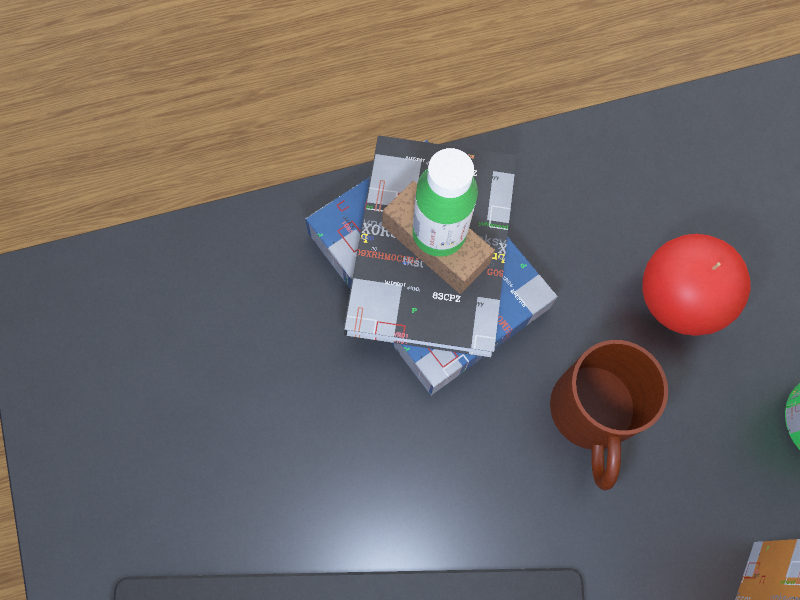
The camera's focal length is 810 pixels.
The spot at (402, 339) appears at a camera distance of 25.6 in.
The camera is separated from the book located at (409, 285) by 25.7 in.
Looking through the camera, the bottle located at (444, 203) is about 21.5 in away.
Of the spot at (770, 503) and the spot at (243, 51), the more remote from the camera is the spot at (243, 51).
